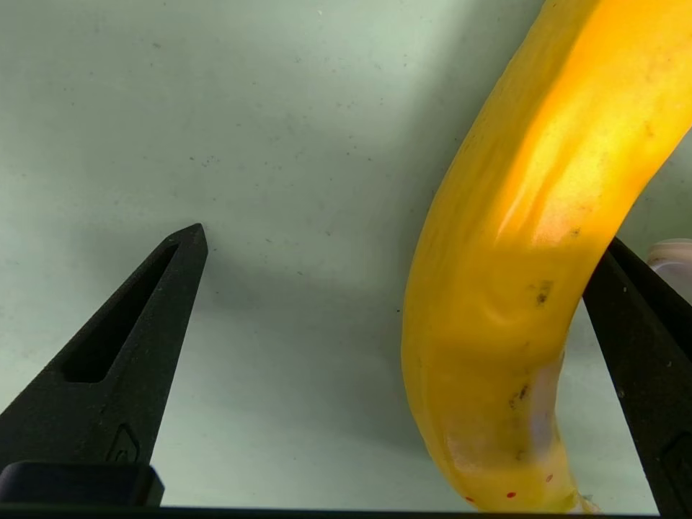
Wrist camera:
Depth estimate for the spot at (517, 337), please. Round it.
Its depth is about 9 centimeters.
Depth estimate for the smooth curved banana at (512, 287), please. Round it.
Its depth is about 9 centimeters.
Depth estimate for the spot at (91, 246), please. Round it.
Its depth is about 13 centimeters.
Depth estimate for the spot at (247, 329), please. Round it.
Its depth is about 13 centimeters.
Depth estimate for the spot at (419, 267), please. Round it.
Its depth is about 10 centimeters.
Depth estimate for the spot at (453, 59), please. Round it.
Its depth is about 11 centimeters.
